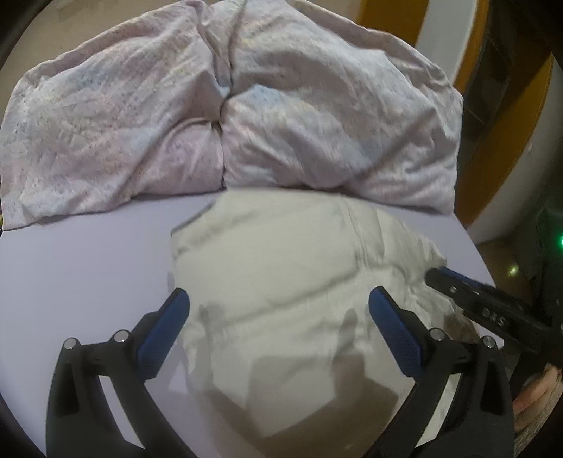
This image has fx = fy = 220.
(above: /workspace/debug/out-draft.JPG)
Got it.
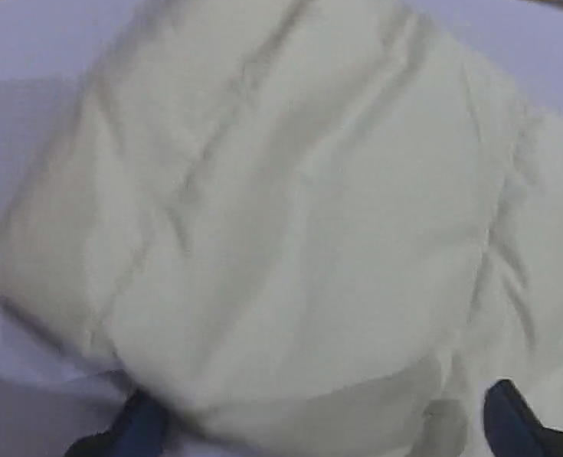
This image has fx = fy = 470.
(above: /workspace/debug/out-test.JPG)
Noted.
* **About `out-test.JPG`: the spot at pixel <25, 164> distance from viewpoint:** 5 inches.
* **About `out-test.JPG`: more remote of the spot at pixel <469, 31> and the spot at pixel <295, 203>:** The spot at pixel <469, 31>.
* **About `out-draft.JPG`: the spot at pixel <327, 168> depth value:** 13 inches.
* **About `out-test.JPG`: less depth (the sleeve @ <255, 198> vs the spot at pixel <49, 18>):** The sleeve @ <255, 198>.
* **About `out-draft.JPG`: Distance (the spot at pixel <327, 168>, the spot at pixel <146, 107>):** 12 inches.
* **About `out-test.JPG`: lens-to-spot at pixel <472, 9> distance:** 9 inches.
